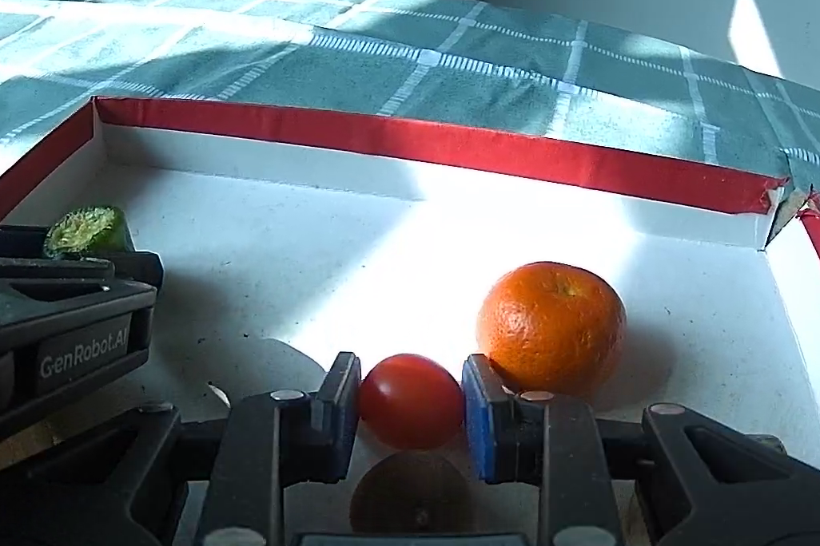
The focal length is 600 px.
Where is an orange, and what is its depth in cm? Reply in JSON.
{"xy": [551, 321], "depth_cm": 16.1}
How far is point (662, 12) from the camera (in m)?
0.90
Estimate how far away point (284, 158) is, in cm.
25.0
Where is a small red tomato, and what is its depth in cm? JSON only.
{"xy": [409, 400], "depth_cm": 12.5}
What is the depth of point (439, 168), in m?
0.24
